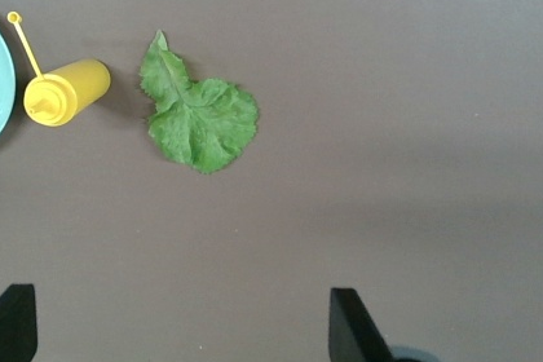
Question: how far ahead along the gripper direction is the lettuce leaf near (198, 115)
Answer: The lettuce leaf near (198, 115) is 16.3 in ahead.

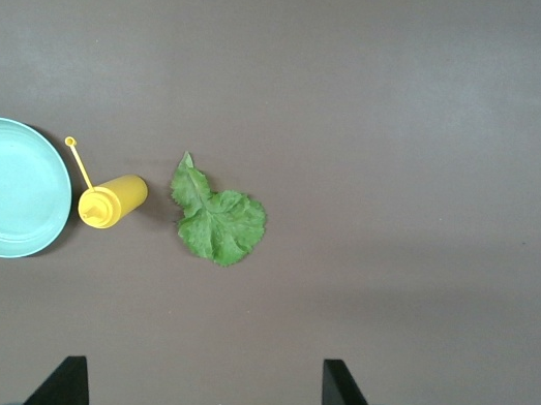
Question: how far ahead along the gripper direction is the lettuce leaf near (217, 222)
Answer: The lettuce leaf near (217, 222) is 16.4 in ahead.

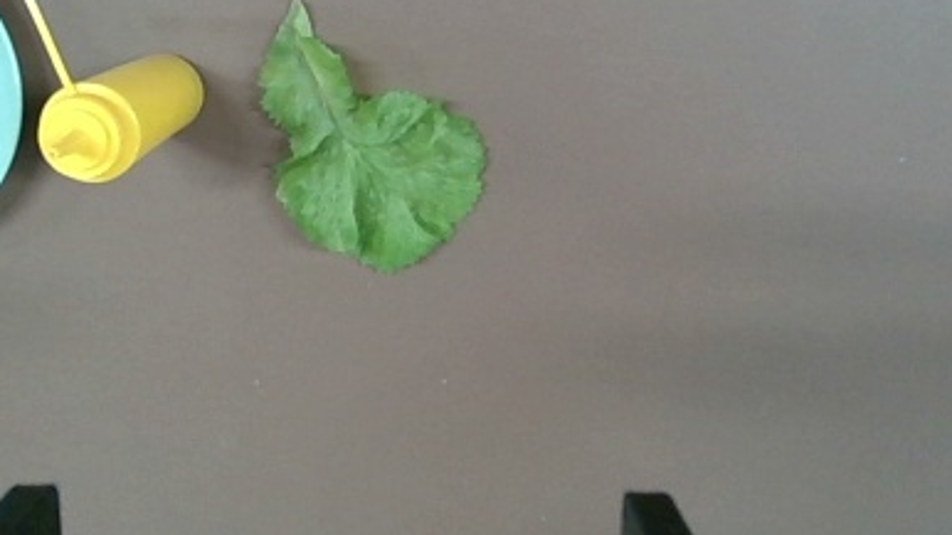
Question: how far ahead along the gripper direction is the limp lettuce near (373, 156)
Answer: The limp lettuce near (373, 156) is 16.3 in ahead.

